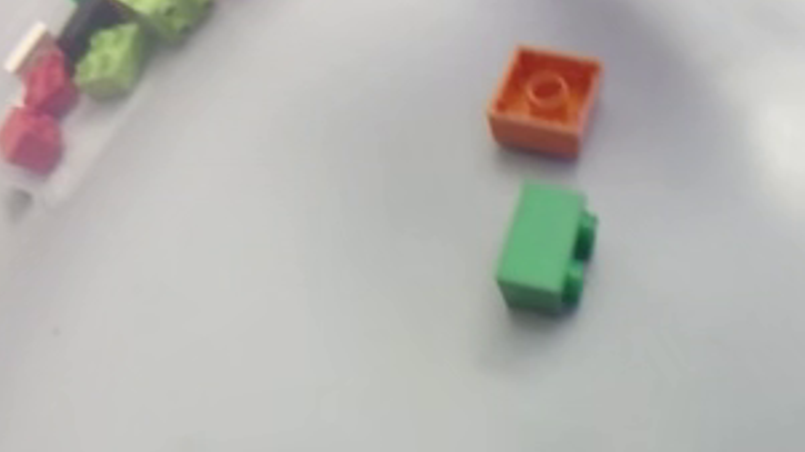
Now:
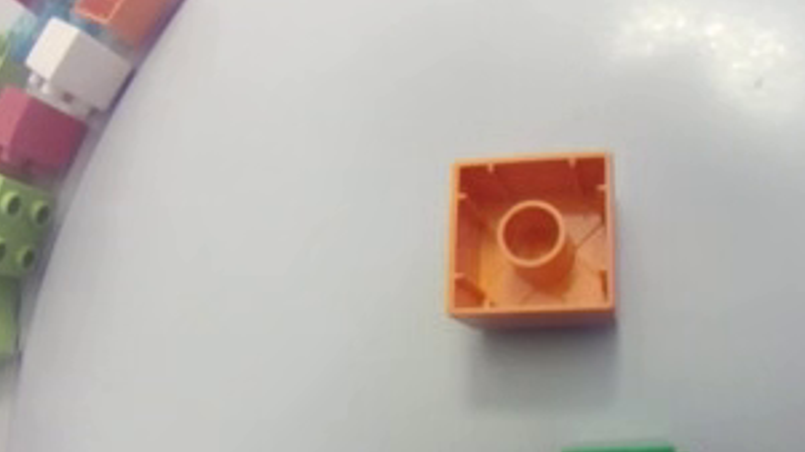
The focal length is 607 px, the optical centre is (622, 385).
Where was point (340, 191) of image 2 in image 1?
[437, 48]
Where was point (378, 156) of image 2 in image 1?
[467, 36]
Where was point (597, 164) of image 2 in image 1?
[594, 62]
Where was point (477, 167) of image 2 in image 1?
[528, 45]
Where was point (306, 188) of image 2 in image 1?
[415, 41]
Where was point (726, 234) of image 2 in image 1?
[658, 131]
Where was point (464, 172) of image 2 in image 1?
[520, 46]
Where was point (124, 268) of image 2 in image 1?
[264, 54]
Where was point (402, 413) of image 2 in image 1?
[429, 175]
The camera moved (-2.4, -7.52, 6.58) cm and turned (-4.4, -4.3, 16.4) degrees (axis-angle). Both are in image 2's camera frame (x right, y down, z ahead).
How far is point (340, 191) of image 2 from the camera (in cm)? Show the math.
Match in image 1: (437, 48)
Lens distortion: too large to triangulate
Depth by eye ≈ 13.5 cm
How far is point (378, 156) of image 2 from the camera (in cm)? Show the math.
Match in image 1: (467, 36)
Lens distortion: too large to triangulate
Depth by eye ≈ 13.5 cm
